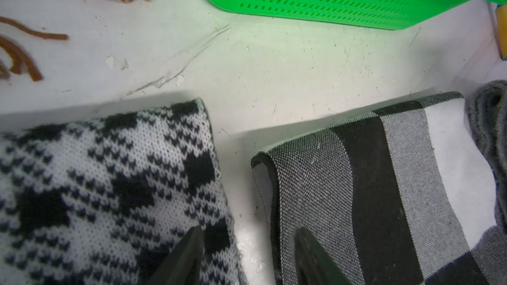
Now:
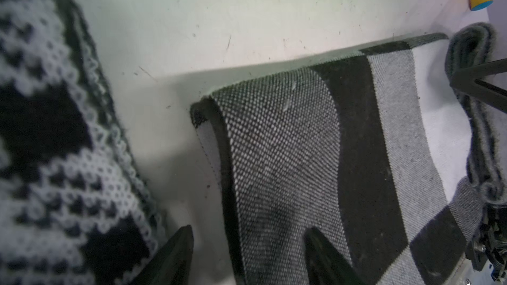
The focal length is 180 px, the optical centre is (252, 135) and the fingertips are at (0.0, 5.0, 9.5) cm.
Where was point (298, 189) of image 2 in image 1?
[320, 216]
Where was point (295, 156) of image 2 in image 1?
[318, 193]
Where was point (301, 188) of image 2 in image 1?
[323, 216]
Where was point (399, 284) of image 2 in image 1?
out of view
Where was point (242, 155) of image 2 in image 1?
[285, 191]
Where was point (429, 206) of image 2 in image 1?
[447, 248]
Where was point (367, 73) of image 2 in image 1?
[379, 131]
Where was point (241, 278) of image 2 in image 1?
[279, 272]
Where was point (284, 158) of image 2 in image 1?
[310, 194]
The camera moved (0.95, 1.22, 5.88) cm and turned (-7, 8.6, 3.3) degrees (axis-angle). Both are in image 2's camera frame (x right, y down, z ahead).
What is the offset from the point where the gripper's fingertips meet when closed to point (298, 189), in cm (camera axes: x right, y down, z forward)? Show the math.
In image 1: (320, 216)
Lens distortion: small
Without the rotation = (320, 216) rotated by (7, -8.6, -3.3) degrees = (292, 185)
Disparity in x = 292 - 298 = -6 px, too small to triangulate
Depth by eye ≈ 11.0 cm
Right of the camera ≈ 2.8 cm
Down from the camera ≈ 3.1 cm
From the fingertips = (right, down, depth) - fingertips = (2.8, 3.1, 11.0) - (0.0, 5.0, 9.5) = (2.8, -1.9, 1.5) cm
Between the fingers? no
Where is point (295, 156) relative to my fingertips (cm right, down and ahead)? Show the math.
In image 1: (318, 193)
Lens distortion: small
Without the rotation = (318, 193) rotated by (7, -8.6, -3.3) degrees = (290, 165)
Disparity in y = 165 - 156 = 9 px, too small to triangulate
Depth by eye ≈ 10.9 cm
Right of the camera = (x - centre x) · depth / focal length = (295 - 252) · 10.9 / 180 = 2.6 cm
Down from the camera = (y - centre y) · depth / focal length = (156 - 135) · 10.9 / 180 = 1.3 cm
From the fingertips = (right, down, depth) - fingertips = (2.6, 1.3, 10.9) - (0.0, 5.0, 9.5) = (2.6, -3.7, 1.4) cm
Between the fingers? no
